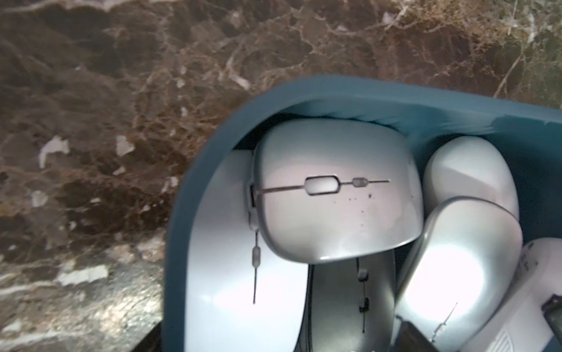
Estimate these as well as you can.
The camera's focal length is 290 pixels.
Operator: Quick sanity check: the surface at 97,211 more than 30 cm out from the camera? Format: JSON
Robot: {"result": false}
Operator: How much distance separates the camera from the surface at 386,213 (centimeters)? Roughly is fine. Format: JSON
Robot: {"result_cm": 12}
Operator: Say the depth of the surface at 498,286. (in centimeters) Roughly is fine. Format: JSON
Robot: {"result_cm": 15}
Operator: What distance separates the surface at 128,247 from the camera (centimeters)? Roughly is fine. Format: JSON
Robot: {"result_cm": 13}
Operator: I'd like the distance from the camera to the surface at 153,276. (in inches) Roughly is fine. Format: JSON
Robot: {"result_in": 5}
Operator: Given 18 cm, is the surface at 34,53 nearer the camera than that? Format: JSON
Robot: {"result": true}
